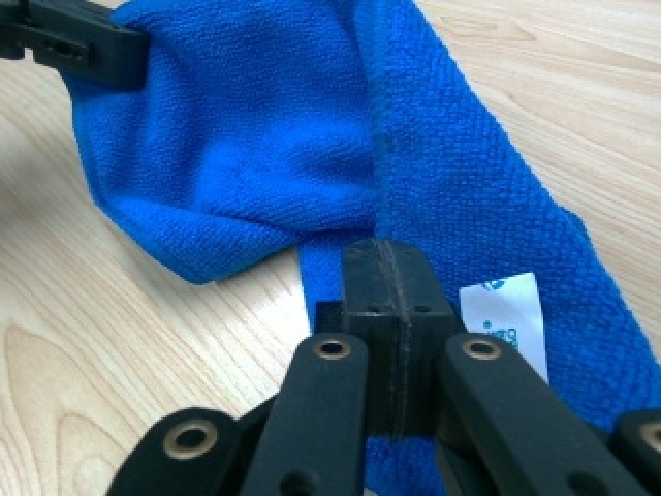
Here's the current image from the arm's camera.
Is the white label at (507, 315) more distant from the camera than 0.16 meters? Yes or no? no
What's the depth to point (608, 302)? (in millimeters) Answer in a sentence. From where the picture was taken, point (608, 302) is about 98 millimeters away.
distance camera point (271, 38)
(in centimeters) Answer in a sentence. In camera coordinates, point (271, 38) has a depth of 17.4 centimeters.
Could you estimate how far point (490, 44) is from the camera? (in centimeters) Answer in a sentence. Point (490, 44) has a depth from the camera of 24.4 centimeters.
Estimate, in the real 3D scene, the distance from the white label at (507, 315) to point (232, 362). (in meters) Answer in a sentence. Taking depth into account, the white label at (507, 315) and point (232, 362) are 0.096 meters apart.
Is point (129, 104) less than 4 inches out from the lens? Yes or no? no
